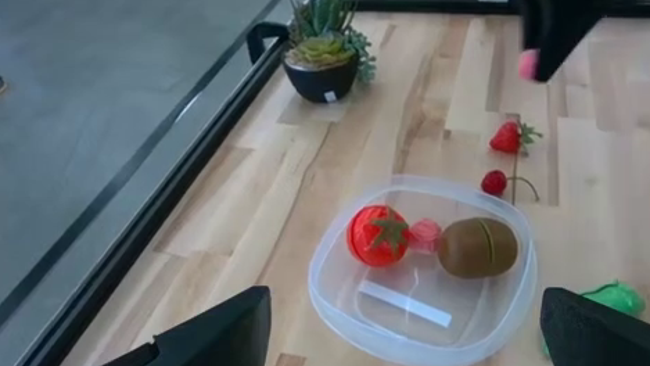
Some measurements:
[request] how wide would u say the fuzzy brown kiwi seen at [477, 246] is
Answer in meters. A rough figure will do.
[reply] ~0.07 m
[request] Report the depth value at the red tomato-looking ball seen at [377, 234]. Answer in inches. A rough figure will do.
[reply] ~15 in
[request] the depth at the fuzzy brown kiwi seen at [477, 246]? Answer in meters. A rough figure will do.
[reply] ~0.37 m
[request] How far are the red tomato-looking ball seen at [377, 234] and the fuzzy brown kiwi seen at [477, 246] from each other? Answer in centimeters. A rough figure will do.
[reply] ~8 cm
